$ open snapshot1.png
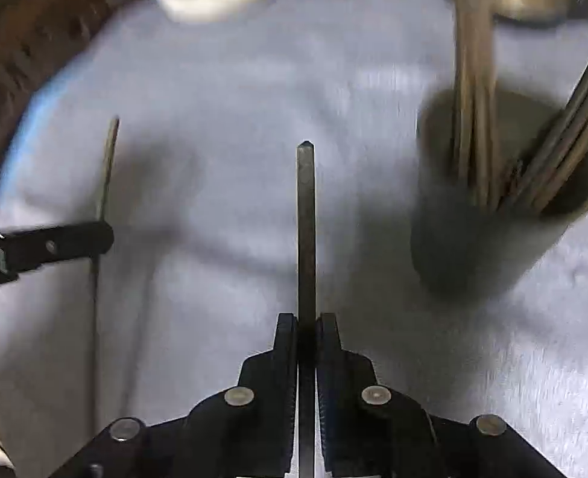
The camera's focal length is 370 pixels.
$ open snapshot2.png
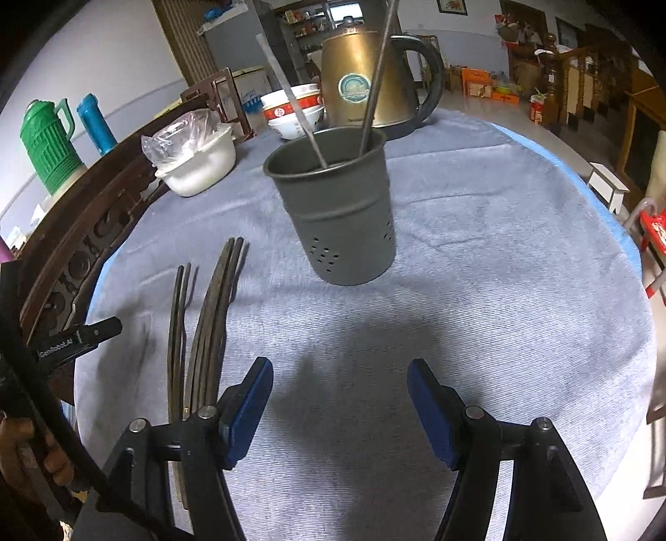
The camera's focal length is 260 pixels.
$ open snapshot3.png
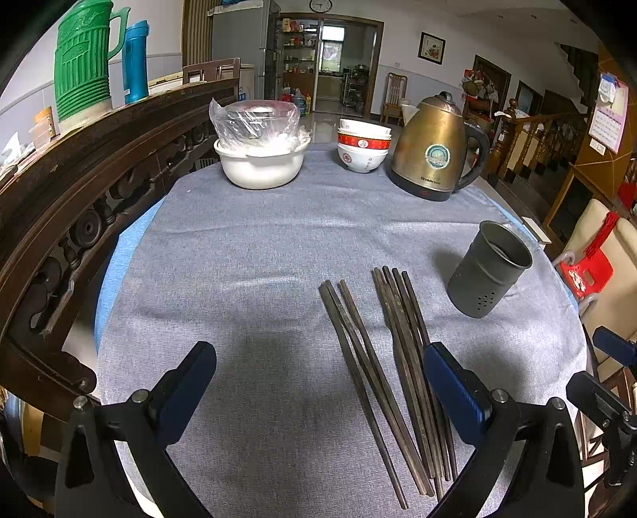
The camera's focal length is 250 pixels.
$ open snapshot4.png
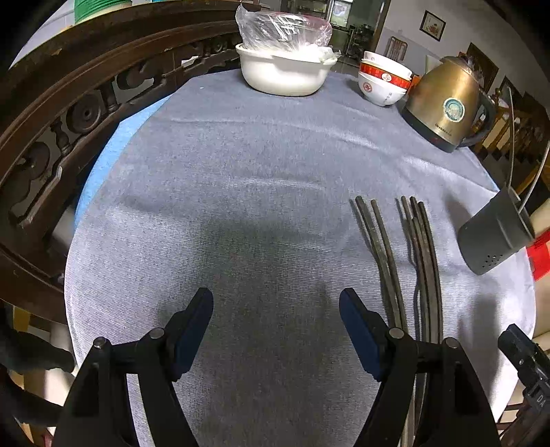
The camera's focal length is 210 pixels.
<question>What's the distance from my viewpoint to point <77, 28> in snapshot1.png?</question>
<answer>422 mm</answer>
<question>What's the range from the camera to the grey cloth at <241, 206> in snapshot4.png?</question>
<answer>179 mm</answer>
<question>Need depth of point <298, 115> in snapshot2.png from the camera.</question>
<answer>157 mm</answer>
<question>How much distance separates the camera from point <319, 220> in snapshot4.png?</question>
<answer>181 mm</answer>
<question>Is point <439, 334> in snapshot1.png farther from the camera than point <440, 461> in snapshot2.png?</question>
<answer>yes</answer>
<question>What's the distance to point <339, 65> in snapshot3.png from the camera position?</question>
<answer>3338 mm</answer>
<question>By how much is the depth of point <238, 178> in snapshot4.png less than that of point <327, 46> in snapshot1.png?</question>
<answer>138 mm</answer>
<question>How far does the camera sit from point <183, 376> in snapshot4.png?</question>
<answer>109 mm</answer>
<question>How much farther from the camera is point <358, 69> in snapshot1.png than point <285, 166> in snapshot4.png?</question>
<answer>98 mm</answer>
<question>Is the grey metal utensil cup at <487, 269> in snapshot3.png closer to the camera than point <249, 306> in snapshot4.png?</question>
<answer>no</answer>
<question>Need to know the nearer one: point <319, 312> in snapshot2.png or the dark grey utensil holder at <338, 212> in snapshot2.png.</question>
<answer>the dark grey utensil holder at <338, 212> in snapshot2.png</answer>
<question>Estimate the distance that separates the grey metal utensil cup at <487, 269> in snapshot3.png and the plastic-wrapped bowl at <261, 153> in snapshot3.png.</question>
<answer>334 mm</answer>
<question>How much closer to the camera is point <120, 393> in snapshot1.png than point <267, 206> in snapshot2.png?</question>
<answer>83 mm</answer>
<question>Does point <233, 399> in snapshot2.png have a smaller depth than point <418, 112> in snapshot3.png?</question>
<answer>yes</answer>
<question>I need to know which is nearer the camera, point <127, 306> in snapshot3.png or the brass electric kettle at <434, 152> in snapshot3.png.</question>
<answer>point <127, 306> in snapshot3.png</answer>
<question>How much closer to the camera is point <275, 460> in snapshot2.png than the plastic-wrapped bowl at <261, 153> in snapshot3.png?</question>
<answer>199 mm</answer>
